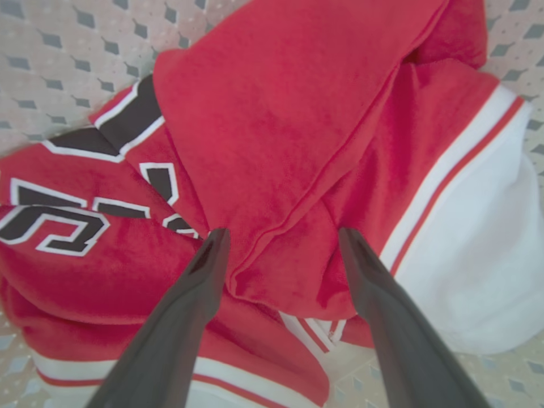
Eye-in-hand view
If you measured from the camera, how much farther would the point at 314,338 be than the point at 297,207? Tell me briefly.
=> Looks like 0.045 m.
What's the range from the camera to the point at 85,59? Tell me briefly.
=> The depth is 0.091 m.
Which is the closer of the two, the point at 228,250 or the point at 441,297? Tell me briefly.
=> The point at 228,250 is closer.
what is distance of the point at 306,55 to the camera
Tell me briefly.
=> About 0.098 m from the camera.
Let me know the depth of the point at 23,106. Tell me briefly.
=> Close to 0.093 m.
